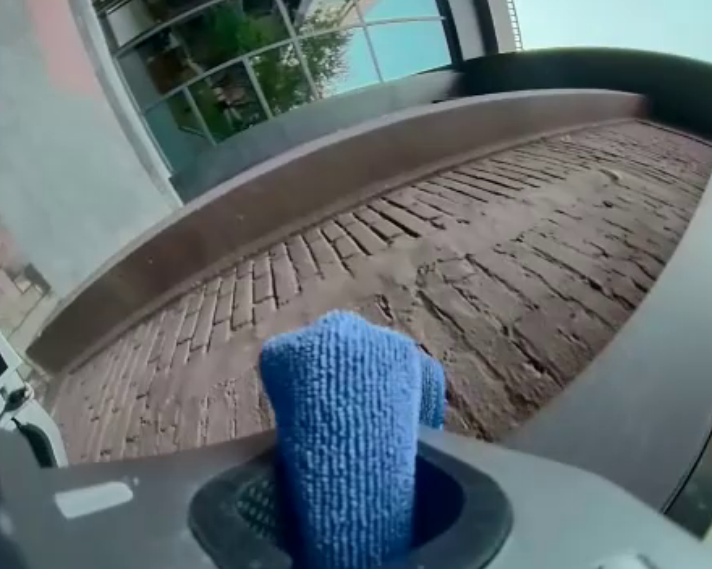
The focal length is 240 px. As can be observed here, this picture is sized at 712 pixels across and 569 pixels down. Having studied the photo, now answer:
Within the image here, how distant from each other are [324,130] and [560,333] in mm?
4013

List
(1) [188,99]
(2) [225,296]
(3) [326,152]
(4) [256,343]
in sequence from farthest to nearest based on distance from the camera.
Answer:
(1) [188,99] → (3) [326,152] → (2) [225,296] → (4) [256,343]

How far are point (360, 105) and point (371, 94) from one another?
26.3 centimetres

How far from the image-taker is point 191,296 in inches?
30.21

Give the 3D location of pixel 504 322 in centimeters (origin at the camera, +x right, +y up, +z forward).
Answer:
(23.4, -5.7, 34.9)

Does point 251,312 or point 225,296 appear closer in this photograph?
point 251,312

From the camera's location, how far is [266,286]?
0.641 meters

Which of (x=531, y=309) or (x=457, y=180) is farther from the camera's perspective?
(x=457, y=180)

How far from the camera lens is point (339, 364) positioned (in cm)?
6.0

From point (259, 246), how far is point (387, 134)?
61.6 cm

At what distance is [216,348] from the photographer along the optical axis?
1.669ft

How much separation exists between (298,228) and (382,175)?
0.374 m

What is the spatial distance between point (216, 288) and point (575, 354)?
35.91 inches

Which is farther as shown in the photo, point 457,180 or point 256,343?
point 457,180

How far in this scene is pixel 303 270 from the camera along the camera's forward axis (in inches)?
25.18

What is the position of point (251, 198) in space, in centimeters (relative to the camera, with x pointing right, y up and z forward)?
(-35.4, 29.8, 78.1)

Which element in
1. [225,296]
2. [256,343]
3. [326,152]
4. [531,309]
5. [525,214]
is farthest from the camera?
[326,152]

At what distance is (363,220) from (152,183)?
157.30 inches

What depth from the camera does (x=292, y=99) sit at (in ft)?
10.986

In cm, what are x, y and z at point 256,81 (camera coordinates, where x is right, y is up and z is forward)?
(-152.4, 317.7, 308.0)

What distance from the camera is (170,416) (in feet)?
1.279

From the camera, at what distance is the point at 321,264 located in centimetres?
63.6

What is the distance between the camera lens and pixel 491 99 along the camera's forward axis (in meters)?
0.885
